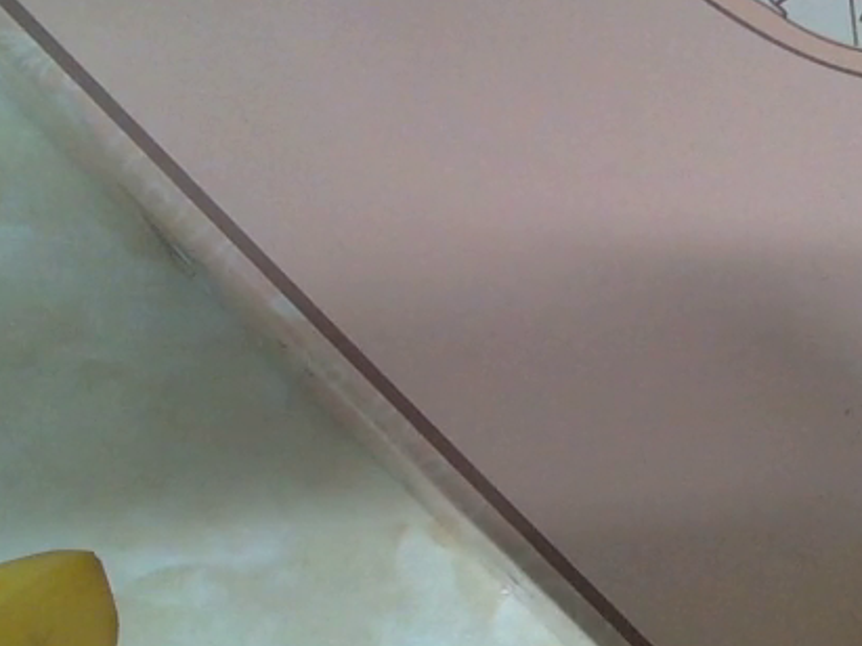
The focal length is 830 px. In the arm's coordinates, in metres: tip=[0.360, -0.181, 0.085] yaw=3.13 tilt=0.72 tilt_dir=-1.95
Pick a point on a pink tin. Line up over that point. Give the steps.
Pink tin: at (594, 315)
Spot straight below the gripper: (523, 599)
Gap right in the image ≈ 0.003 m
Gap up in the image ≈ 0.031 m
Image right, in the arm's axes = (cos(yaw), sin(yaw)) = (cos(3.13), sin(3.13)) = (-1.000, 0.012)
Image up, in the arm's axes = (-sin(yaw), cos(yaw)) = (-0.012, -1.000)
Move = gap right × image right + gap up × image up = 0.003 × (-1.000, 0.012) + 0.031 × (-0.012, -1.000) = (-0.003, -0.031) m
Goal = tip + move = (0.360, -0.181) + (-0.003, -0.031) = (0.357, -0.212) m
Length of the move = √((-0.003)² + (-0.031)²) = 0.031 m
Lined up before the move (within 0.02 m)? 0.031 ≥ 0.02, so no
